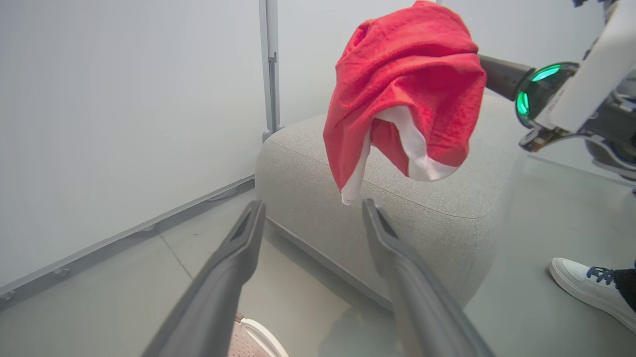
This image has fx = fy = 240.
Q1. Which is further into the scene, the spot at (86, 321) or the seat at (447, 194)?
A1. The spot at (86, 321)

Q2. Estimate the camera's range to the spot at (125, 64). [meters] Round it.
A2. 0.53 m

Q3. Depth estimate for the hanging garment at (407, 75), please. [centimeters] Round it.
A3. 16 cm

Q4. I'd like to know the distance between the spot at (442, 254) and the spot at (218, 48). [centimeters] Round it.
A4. 74 cm

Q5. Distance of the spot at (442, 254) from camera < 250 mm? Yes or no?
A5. No

